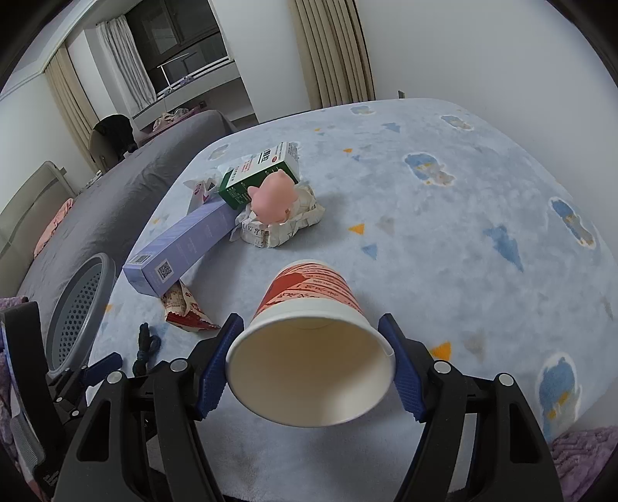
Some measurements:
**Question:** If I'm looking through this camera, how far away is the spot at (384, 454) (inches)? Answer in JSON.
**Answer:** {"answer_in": 4.0}

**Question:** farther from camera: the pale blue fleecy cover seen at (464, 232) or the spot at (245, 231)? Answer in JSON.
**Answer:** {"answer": "spot at (245, 231)"}

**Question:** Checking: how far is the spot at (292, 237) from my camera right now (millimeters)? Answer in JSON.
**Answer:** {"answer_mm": 234}

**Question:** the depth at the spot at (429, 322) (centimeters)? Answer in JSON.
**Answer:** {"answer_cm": 14.8}

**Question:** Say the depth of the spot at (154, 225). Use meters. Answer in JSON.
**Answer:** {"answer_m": 0.341}

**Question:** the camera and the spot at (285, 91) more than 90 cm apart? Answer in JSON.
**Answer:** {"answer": true}

